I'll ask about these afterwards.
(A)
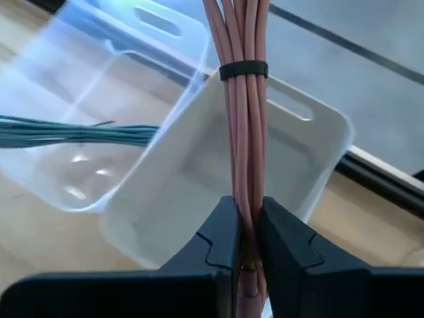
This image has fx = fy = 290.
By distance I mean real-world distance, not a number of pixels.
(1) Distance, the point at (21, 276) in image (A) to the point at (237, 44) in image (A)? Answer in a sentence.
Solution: distance from the point at (21, 276) in image (A) to the point at (237, 44) in image (A) is roughly 28.4 centimetres
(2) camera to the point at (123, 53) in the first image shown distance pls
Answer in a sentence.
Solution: From where the picture was taken, the point at (123, 53) in the first image shown is about 36.0 centimetres away.
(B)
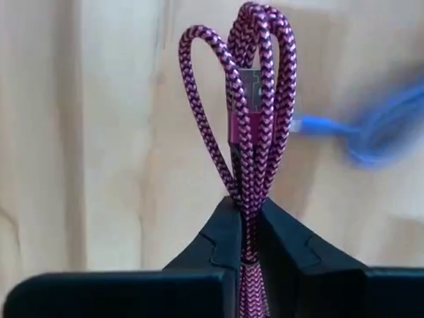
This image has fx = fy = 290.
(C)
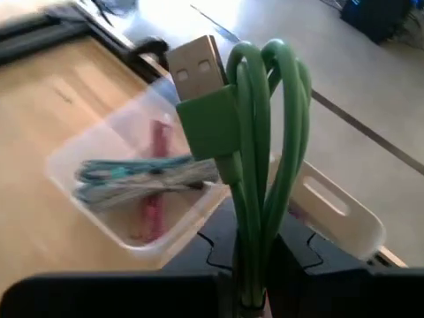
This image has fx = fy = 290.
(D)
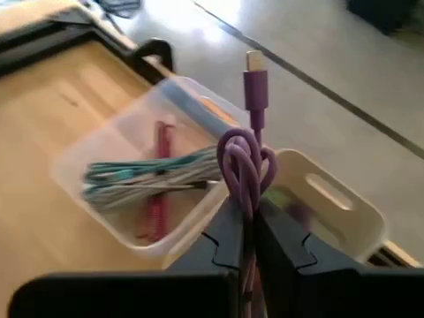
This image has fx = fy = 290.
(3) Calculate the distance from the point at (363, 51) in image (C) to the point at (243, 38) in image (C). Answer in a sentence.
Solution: The Euclidean distance from the point at (363, 51) in image (C) to the point at (243, 38) in image (C) measures 96.1 centimetres.
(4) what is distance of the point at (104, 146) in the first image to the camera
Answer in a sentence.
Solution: Along the camera's viewing axis, the point at (104, 146) in the first image is 31.3 centimetres out.
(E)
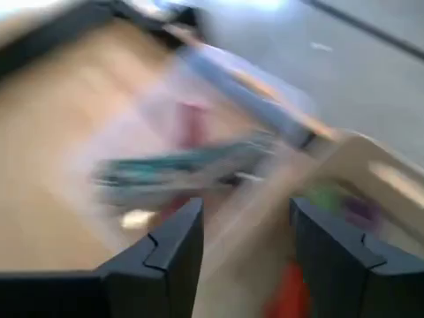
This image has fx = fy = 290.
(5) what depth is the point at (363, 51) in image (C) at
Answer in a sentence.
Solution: The camera sees the point at (363, 51) in image (C) at a depth of 216.8 centimetres.
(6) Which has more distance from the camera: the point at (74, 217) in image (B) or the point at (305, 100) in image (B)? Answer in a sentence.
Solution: Depth comparison of the point at (305, 100) in image (B) and the point at (74, 217) in image (B): the farther is the point at (74, 217) in image (B).
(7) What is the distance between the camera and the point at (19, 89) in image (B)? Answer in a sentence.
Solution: The distance from the camera to the point at (19, 89) in image (B) is 15.4 centimetres.
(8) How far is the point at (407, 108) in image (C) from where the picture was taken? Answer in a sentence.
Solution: The range from the camera to the point at (407, 108) in image (C) is 186.3 centimetres.
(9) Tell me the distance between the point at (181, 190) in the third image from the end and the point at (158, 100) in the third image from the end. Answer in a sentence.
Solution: The point at (181, 190) in the third image from the end and the point at (158, 100) in the third image from the end are 16.4 centimetres apart.
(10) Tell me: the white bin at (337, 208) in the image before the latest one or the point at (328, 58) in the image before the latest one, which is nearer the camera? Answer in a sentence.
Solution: Comparing the white bin at (337, 208) in the image before the latest one with the point at (328, 58) in the image before the latest one, the nearer to the camera is the white bin at (337, 208) in the image before the latest one.
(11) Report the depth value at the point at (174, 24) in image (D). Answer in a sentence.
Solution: Relative to the camera, the point at (174, 24) in image (D) sits at a depth of 205.4 centimetres.
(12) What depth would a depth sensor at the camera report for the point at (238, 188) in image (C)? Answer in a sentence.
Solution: The depth of the point at (238, 188) in image (C) is 7.5 centimetres.
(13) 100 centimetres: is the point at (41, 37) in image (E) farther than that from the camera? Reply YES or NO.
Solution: NO
